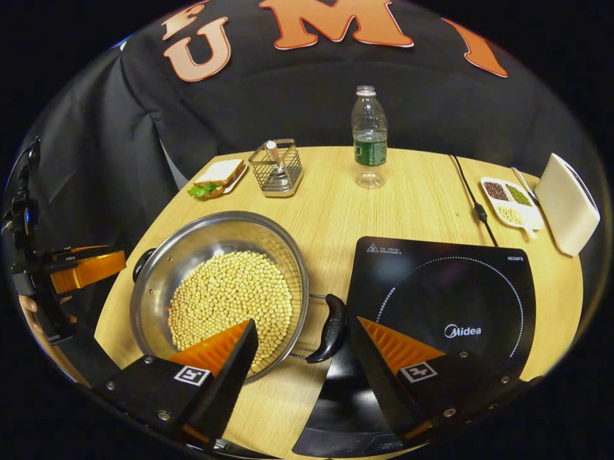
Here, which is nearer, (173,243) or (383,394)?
(383,394)

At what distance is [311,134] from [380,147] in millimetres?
347

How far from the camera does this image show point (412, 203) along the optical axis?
35.8 centimetres

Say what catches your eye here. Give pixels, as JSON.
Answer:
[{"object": "black Midea induction cooktop", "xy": [447, 299]}, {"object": "toaster", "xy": [567, 204]}]

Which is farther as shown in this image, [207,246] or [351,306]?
[207,246]

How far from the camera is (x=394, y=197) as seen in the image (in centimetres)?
37.7

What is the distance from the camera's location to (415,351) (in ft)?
0.261

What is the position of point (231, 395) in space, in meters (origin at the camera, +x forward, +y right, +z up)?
(0.063, -0.034, -0.087)

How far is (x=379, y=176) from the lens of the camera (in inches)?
15.31

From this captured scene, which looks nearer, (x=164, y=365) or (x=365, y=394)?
(x=164, y=365)

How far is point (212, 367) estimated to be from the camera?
0.068m

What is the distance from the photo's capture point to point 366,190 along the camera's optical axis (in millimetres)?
408

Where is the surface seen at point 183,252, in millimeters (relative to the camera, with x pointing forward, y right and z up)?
(297, -200, -36)

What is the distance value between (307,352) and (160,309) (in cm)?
23.9

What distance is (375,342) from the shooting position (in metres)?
0.096

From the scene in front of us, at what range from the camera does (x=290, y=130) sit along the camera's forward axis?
1.974 feet

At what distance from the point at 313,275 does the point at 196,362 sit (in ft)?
0.774

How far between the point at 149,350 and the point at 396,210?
471 mm
